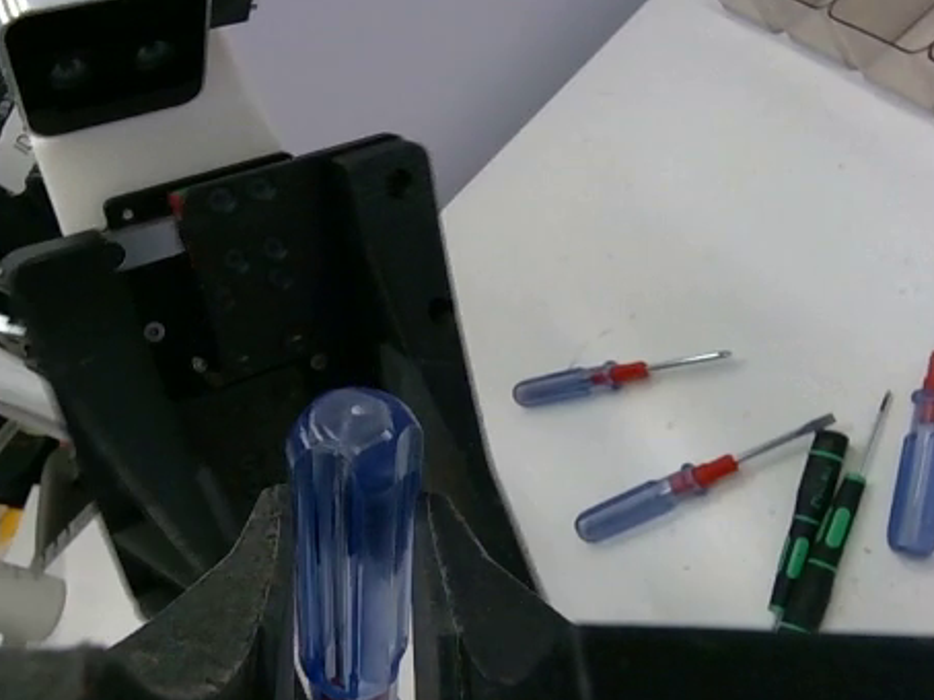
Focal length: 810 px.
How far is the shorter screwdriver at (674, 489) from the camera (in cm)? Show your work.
Real span ≈ 15.7 cm
Opposite edges: (578, 532), (833, 418)
Span in the image = √((833 - 578)² + (532 - 418)²) = 279 px
Depth = focal length · real span / span in the image = 810 · 15.7 / 279 = 45.6 cm
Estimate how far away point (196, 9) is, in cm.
16.8
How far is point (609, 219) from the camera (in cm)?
61.8
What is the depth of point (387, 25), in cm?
71.2
